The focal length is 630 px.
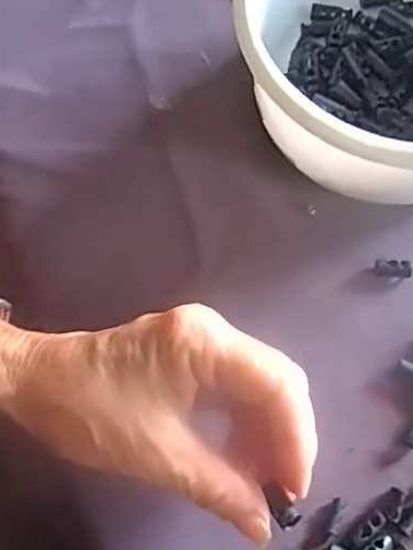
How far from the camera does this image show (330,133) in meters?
0.267

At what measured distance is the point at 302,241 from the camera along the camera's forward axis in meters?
0.328

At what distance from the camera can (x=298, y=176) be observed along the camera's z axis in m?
0.337

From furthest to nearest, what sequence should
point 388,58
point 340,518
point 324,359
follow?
point 388,58, point 324,359, point 340,518

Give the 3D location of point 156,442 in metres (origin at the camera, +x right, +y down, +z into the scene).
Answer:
(-0.018, 0.062, 0.230)

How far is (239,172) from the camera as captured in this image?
339mm

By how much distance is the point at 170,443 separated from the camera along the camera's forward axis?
0.757 feet

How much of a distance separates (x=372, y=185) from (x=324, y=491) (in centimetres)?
15.2

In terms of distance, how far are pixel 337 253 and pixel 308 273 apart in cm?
1.9

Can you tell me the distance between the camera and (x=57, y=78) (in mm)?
367

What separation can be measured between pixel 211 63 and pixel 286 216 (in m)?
0.106

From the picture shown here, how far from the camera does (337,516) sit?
0.279 meters

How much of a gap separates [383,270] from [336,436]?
0.088 metres

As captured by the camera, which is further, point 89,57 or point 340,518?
point 89,57

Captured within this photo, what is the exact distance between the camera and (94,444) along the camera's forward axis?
9.11 inches

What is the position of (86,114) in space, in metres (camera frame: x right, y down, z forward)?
(-0.065, -0.088, 0.357)

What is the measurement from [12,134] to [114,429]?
0.641 ft

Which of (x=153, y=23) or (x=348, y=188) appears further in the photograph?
(x=153, y=23)

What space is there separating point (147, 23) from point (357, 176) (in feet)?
0.535

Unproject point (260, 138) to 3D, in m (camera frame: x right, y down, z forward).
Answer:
(0.031, -0.074, 0.345)

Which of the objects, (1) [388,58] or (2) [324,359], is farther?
(1) [388,58]

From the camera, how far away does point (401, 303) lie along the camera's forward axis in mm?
314

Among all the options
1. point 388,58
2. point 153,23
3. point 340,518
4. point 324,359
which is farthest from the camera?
point 153,23
